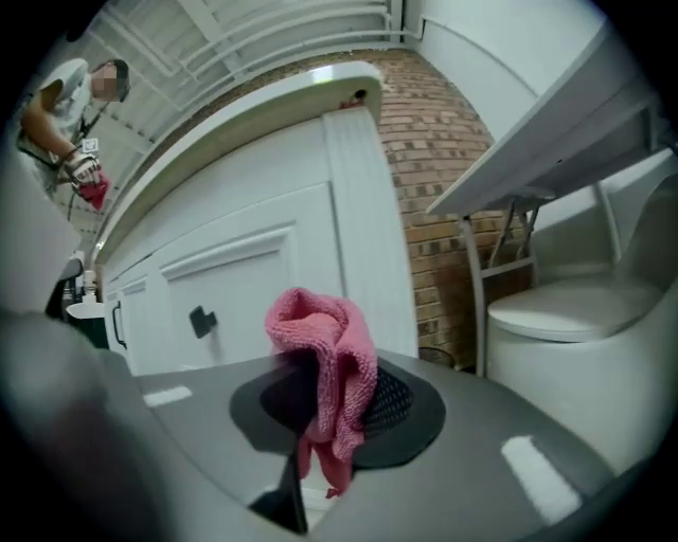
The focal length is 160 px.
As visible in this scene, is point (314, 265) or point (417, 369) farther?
point (314, 265)

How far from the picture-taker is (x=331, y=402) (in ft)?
0.262

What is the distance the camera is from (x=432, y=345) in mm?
560

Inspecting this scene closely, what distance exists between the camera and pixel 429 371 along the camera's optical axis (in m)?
0.071

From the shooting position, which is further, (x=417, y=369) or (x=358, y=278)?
(x=358, y=278)

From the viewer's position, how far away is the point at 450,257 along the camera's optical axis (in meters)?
0.565

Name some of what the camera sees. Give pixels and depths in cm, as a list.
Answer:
- bunched pink cloth [323, 340]: 8.1 cm

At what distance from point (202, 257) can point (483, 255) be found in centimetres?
85.6

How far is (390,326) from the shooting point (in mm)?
110

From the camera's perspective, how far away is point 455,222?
0.563 meters

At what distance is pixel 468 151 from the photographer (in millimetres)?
547

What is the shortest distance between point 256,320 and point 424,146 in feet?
2.970

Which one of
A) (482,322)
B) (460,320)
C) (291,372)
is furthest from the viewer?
(460,320)

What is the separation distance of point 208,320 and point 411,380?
0.599ft

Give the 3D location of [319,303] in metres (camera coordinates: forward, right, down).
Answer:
(0.099, -0.013, 0.021)

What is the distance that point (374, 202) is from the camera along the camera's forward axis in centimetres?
11.7

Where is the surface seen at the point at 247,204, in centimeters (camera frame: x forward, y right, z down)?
(13.3, -8.7, -6.1)

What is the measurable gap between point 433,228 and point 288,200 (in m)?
0.630
